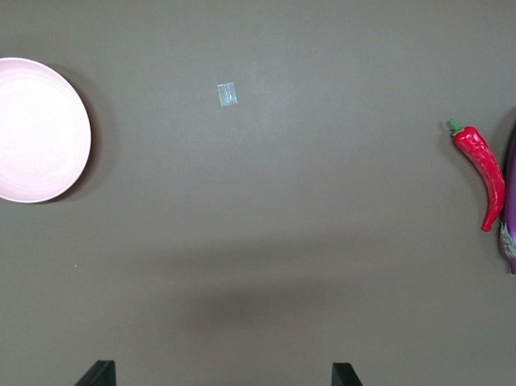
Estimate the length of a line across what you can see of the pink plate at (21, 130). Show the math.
Actual span ≈ 20.0 cm
Edges: (20, 58), (20, 201)
Span in the image = 201 − 58 = 143 px
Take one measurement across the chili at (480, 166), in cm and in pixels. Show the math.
Actual span ≈ 14.4 cm
Edges: (467, 126), (497, 218)
Span in the image = √((497 − 467)² + (218 − 126)²) = 97 px
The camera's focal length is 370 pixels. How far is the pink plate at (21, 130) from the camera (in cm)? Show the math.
Depth = focal length × actual span ÷ span in the image = 370 × 20.0 ÷ 143 = 51.7 cm
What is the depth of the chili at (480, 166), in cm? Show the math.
Depth = focal length × actual span ÷ span in the image = 370 × 14.4 ÷ 97 = 54.9 cm
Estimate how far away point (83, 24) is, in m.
0.502
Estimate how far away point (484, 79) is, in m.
0.511
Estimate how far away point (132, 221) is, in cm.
56.2
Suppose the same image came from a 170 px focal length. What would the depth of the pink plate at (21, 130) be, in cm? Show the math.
Depth = focal length × actual span ÷ span in the image = 170 × 20.0 ÷ 143 = 23.8 cm
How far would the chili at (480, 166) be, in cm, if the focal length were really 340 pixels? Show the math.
Depth = focal length × actual span ÷ span in the image = 340 × 14.4 ÷ 97 = 50.5 cm
